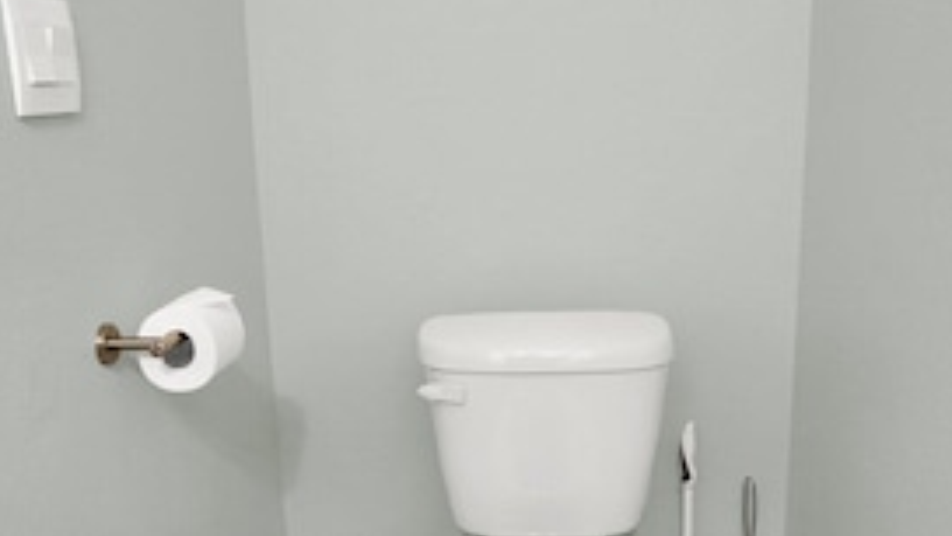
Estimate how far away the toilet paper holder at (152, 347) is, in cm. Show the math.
Edge pixels: (93, 345), (193, 347)
True size ≈ 11.6 cm
Size in pixels = sqrt((193 - 93)^2 + (347 - 345)^2) = 100 px
Focal length ≈ 900 px
Depth = focal length * true size / size in pixels = 900 * 11.6 / 100 = 104.4 cm
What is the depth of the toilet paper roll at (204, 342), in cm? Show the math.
Edge pixels: (138, 335), (247, 335)
True size ≈ 12.8 cm
Size in pixels = 247 - 138 = 109 px
Depth = focal length * true size / size in pixels = 900 * 12.8 / 109 = 105.7 cm
